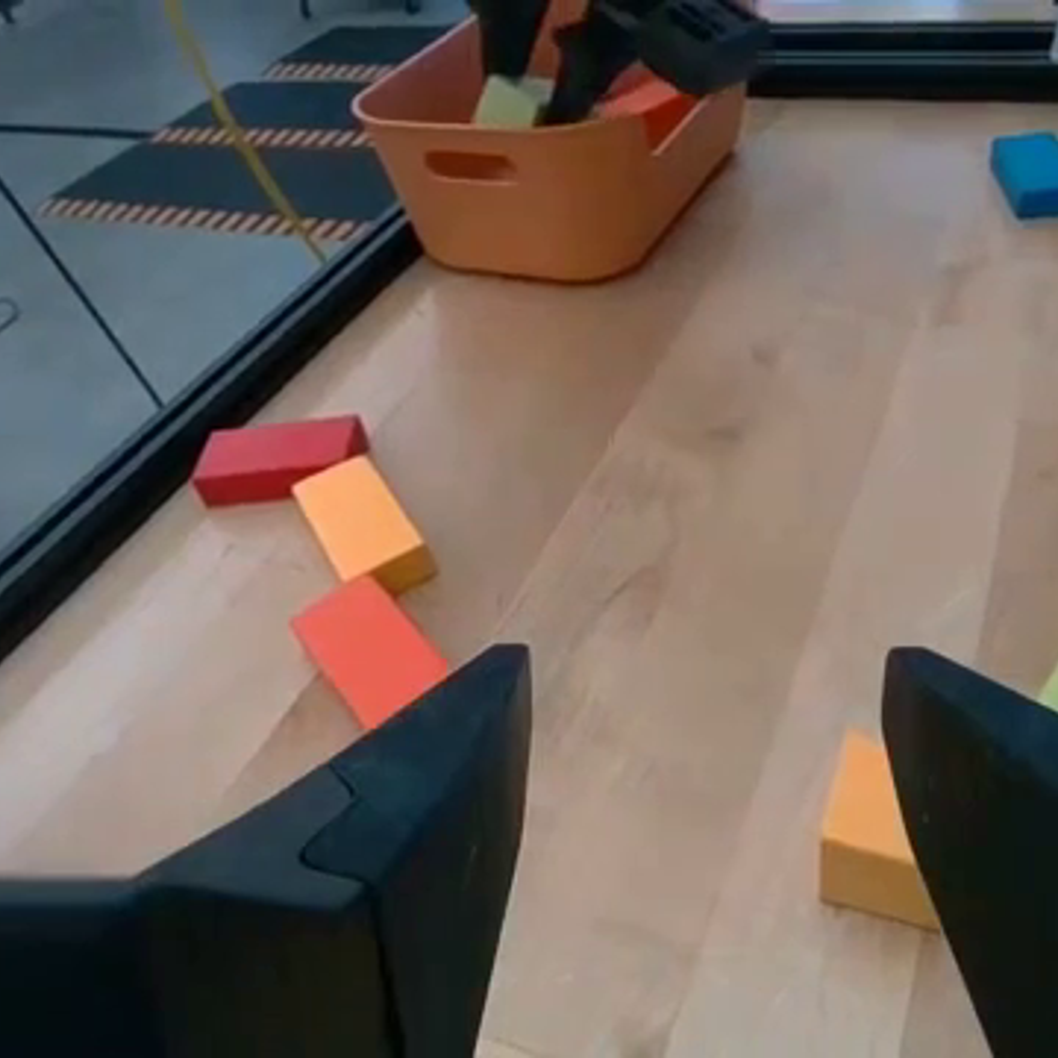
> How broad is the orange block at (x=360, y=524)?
2.9 cm
